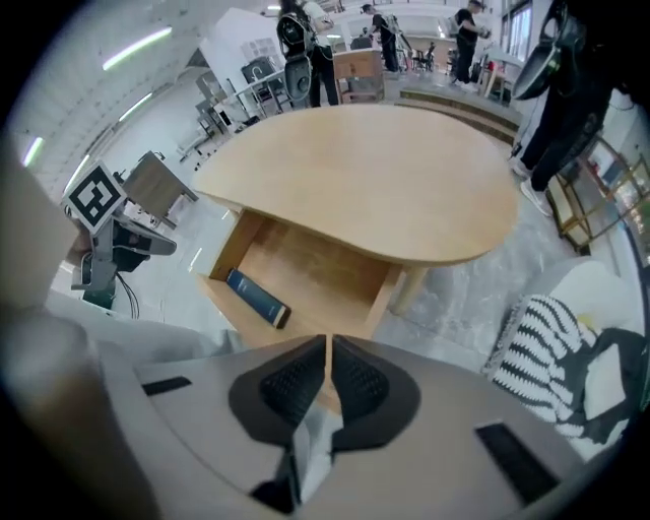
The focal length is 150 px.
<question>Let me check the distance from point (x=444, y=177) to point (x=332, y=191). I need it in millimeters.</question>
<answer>about 165 millimeters</answer>
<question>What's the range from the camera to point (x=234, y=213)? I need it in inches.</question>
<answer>about 26.6 inches</answer>
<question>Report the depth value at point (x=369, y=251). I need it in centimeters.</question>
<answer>about 15.6 centimeters</answer>
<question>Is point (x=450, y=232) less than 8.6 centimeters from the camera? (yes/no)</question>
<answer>no</answer>
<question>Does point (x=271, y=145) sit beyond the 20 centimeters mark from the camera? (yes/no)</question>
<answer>yes</answer>
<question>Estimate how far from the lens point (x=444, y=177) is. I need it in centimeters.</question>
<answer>about 17.3 centimeters</answer>
